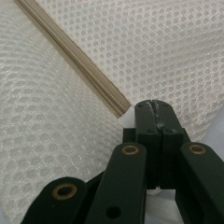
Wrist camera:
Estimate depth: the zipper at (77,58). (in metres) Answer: Roughly 0.123 m.
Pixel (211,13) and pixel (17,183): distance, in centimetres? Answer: 12.1 cm or so.
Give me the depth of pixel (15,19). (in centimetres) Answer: I'd say 13.7 cm.
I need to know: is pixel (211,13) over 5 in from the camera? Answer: No.
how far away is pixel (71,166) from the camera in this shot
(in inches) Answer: I'd say 3.5 in.
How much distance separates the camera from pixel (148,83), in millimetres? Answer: The depth is 103 mm.
